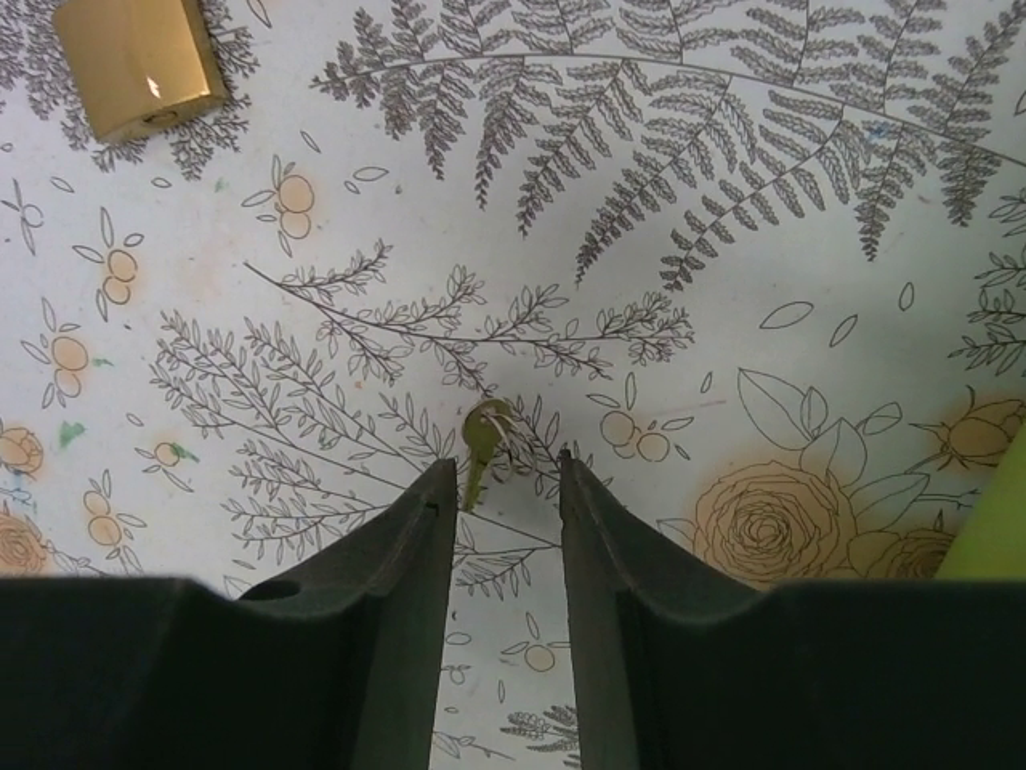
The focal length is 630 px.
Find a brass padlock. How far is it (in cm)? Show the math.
Pixel: (140, 55)
Opposite edges: (74, 79), (206, 35)
Span in pixels = √((206 - 74)² + (79 - 35)²) = 139 px
True span ≈ 3.6 cm
Distance = focal length × true span / span in pixels = 630 × 3.6 / 139 = 16.3 cm
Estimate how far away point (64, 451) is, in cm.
20.5
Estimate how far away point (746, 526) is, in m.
0.166
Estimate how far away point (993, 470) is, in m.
0.150
